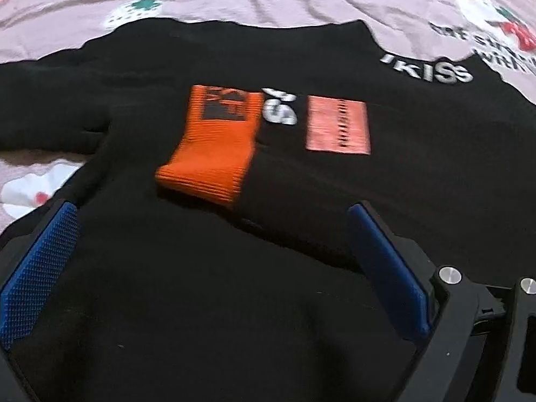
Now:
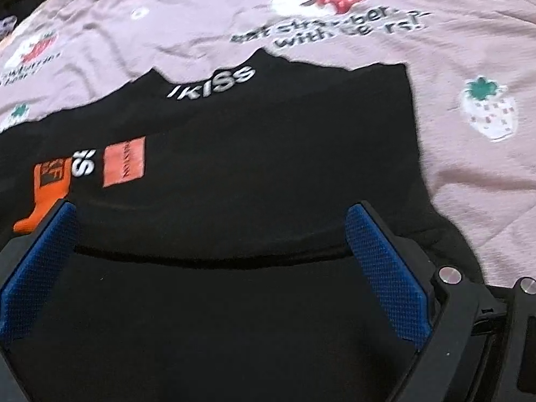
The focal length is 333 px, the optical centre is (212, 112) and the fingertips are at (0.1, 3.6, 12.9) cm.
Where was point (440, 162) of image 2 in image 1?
out of view
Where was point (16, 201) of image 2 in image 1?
[159, 126]
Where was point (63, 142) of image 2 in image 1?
[236, 67]
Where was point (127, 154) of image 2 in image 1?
[343, 117]
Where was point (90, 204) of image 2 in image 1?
[285, 165]
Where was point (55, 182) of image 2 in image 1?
[233, 119]
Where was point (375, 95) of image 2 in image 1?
out of view
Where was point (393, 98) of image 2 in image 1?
out of view
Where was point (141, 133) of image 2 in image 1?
[354, 96]
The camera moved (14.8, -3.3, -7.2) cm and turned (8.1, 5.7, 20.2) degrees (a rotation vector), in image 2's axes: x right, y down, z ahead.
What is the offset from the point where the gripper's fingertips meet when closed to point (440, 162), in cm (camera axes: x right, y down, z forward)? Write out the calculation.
In image 1: out of view, so can't triangulate
Depth ~ 19.3 cm
Right of the camera ~ 16.1 cm
Down from the camera ~ 3.5 cm
From the fingertips = (right, down, depth) - fingertips = (16.1, 3.5, 19.3) - (0.1, 3.6, 12.9) = (16.0, -0.1, 6.4) cm
If I closed now, would that point be between the fingertips? no
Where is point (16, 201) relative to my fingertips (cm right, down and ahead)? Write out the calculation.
In image 1: (159, 126)
Lens distortion: too large to triangulate
Depth ~ 27.8 cm
Right of the camera ~ -19.3 cm
Down from the camera ~ 8.7 cm
From the fingertips = (right, down, depth) - fingertips = (-19.3, 8.7, 27.8) - (0.1, 3.6, 12.9) = (-19.4, 5.1, 14.9) cm
If I closed now, would that point be between the fingertips? no
